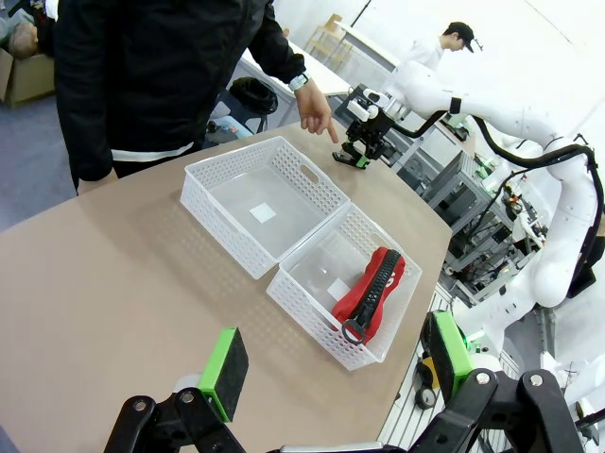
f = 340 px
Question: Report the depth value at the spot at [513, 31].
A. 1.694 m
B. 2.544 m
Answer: B

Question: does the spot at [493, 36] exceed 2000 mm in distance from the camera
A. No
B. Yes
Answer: B

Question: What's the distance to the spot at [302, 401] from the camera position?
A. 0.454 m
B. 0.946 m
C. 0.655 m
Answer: A

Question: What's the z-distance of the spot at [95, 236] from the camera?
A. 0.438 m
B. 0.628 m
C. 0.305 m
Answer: A

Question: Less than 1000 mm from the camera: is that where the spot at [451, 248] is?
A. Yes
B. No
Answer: B

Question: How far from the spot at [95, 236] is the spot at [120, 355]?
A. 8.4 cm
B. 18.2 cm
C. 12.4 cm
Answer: B

